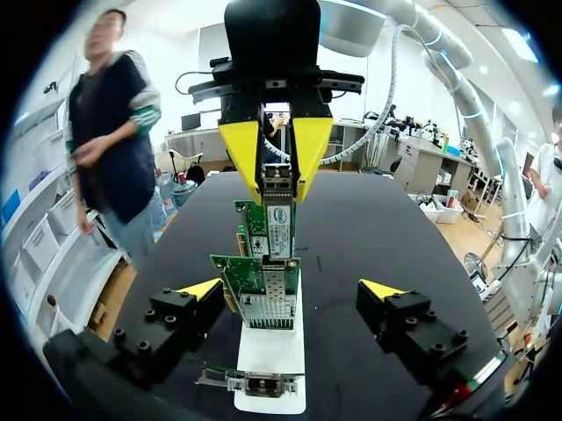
- Which has more distance from the camera: the optical module at (278, 210) or the spot at pixel (398, 163)?
= spot at pixel (398, 163)
- How far does the camera sit from the spot at pixel (424, 95) in feet? Number only.
= 6.5
- In terms of depth, which comes first from the camera: the spot at pixel (411, 106) or the spot at pixel (288, 101)?
= spot at pixel (288, 101)
- Which one's further back, the spot at pixel (378, 135) or the spot at pixel (207, 115)?
= spot at pixel (207, 115)
